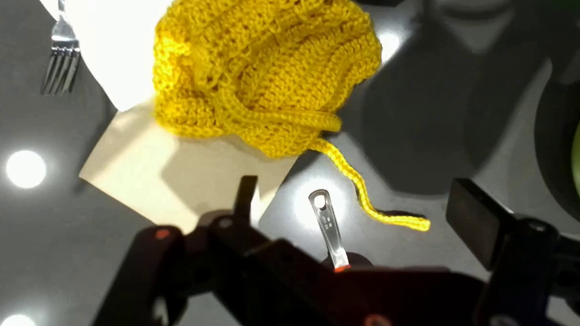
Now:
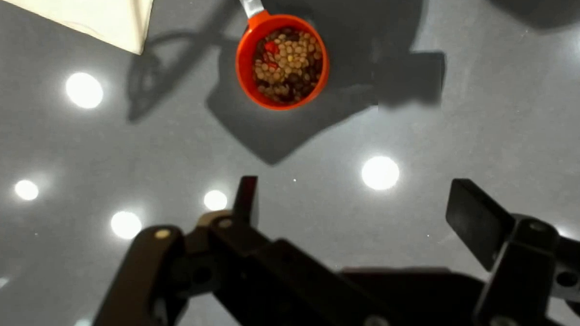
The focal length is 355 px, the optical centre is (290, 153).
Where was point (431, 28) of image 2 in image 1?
hidden
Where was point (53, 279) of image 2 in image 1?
out of view
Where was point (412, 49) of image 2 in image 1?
hidden
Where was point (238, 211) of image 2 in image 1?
on the gripper
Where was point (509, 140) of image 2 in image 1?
out of view
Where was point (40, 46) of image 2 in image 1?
hidden
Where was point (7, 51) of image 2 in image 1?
[109, 242]
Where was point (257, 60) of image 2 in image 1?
hidden
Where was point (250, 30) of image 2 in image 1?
hidden
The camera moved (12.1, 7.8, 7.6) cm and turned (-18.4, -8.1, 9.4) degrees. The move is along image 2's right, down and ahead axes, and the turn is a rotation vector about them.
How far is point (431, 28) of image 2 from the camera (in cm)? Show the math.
In image 1: hidden, so can't triangulate
Depth ≈ 25.5 cm
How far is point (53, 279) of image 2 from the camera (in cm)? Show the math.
In image 1: out of view, so can't triangulate
Depth ≈ 38.8 cm
